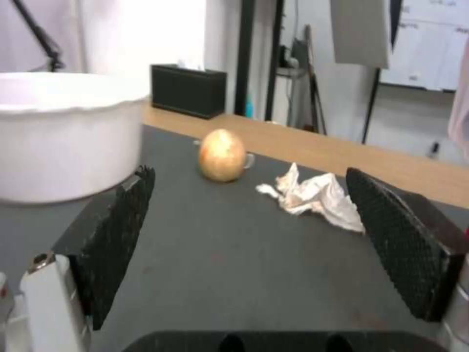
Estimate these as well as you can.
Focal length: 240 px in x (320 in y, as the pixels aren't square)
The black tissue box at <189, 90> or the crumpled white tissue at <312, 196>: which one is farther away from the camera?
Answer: The black tissue box.
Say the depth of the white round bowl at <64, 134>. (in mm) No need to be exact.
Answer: 261 mm.
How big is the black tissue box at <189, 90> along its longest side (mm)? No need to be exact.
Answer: 229 mm.
